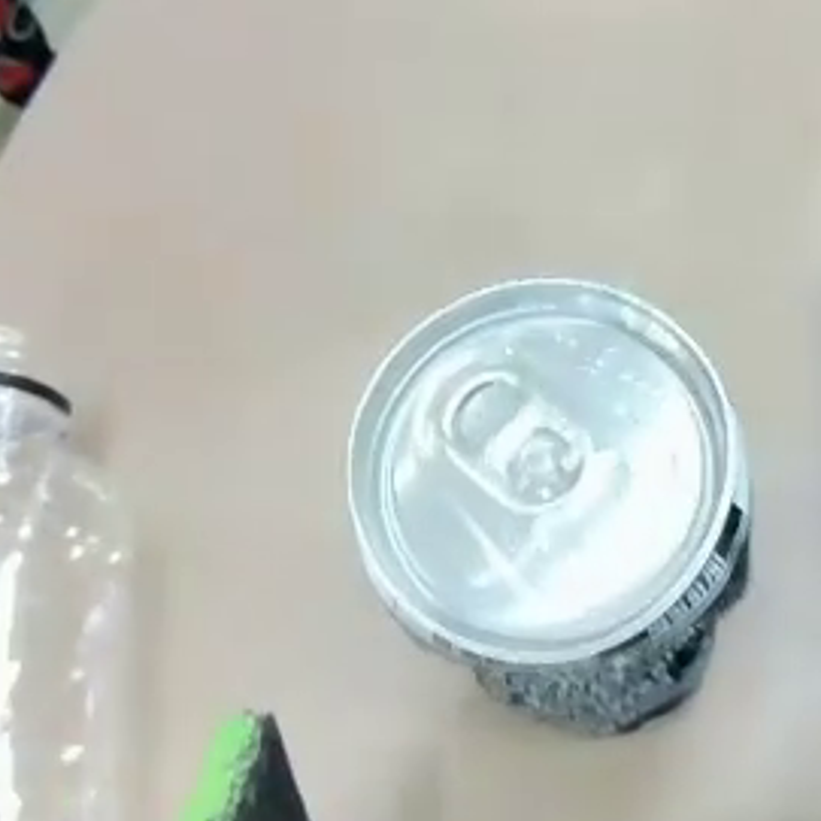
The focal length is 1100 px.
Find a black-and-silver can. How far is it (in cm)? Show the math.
Location: (546, 452)
Endpoints: (473, 667), (640, 300)
Size in pixels = sqrt((640 - 473)**2 + (667 - 300)**2) = 403 px
Actual size ~ 5.6 cm
Distance = focal length * actual size / size in pixels = 1100 * 5.6 / 403 = 15.3 cm
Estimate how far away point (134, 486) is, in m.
0.299
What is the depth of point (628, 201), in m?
0.307
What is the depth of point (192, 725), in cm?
27.1
